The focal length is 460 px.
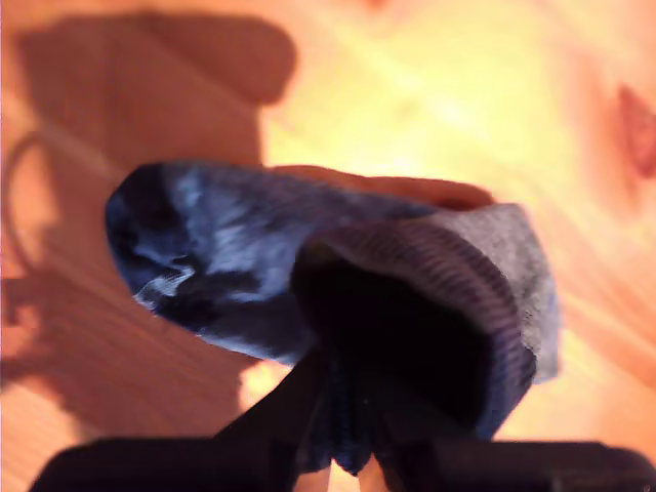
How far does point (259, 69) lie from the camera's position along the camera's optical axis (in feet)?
0.58

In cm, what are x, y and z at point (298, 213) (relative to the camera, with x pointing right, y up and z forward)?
(-1.3, 1.2, 17.2)

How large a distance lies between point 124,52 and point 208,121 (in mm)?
38

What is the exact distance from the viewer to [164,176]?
0.17 metres

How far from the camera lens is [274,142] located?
0.596ft

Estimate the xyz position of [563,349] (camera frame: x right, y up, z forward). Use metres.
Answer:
(0.098, -0.044, 0.202)

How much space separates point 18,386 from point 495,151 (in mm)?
212

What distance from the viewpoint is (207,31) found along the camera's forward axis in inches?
6.89

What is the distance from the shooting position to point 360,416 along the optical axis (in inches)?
4.02

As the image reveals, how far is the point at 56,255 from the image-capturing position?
18.0 cm

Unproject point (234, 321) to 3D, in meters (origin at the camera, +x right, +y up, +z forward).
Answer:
(-0.038, -0.029, 0.177)

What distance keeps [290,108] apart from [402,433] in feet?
0.44

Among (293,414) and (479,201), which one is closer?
(293,414)

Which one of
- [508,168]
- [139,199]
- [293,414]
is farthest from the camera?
[508,168]

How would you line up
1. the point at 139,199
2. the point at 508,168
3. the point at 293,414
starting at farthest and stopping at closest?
the point at 508,168 > the point at 139,199 > the point at 293,414

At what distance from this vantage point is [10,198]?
0.579 feet

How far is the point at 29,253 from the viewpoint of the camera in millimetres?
180

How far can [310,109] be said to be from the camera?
0.18 metres

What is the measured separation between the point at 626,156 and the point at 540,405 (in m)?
0.11

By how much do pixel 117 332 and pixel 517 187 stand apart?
171 mm

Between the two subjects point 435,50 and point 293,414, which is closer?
point 293,414

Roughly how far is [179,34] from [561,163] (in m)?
0.16

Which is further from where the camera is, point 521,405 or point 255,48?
point 521,405
